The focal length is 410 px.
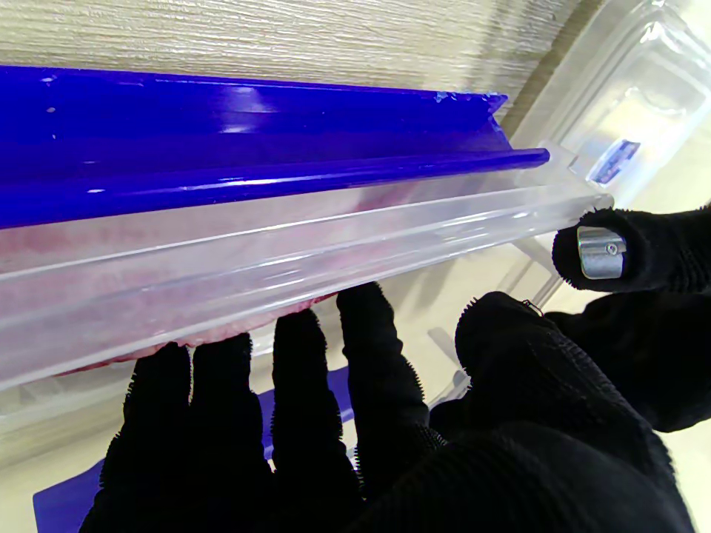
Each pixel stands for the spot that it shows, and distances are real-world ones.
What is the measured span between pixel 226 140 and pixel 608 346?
0.17m

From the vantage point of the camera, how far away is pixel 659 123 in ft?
0.88

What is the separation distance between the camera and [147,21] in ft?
0.28

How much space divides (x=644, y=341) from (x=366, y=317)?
0.373 feet

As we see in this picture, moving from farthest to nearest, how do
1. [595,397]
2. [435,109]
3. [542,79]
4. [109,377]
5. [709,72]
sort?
[709,72]
[542,79]
[109,377]
[435,109]
[595,397]

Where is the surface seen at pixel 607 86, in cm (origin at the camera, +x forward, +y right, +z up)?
(19.2, 11.6, 8.3)

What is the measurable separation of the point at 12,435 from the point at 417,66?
194 millimetres

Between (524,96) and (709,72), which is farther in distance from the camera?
(709,72)

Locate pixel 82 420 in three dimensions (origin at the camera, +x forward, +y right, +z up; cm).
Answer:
(15.7, -11.1, -6.2)

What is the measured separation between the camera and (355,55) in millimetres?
119

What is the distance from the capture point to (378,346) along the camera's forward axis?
11.4cm

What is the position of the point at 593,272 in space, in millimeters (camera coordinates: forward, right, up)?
(107, 61, -1)

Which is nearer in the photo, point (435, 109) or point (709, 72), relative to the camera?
point (435, 109)

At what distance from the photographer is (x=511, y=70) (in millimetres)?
166

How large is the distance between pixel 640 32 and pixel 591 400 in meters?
0.18

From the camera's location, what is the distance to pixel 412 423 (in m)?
0.10

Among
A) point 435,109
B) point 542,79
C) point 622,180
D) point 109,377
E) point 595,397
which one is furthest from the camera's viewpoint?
point 622,180

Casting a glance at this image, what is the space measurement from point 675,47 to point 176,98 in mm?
248

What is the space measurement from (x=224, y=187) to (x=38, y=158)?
35 millimetres

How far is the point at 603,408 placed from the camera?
0.06 meters

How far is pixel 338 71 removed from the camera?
0.393 feet

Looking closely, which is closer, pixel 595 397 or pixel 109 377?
pixel 595 397

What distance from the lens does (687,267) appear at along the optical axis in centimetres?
10.7
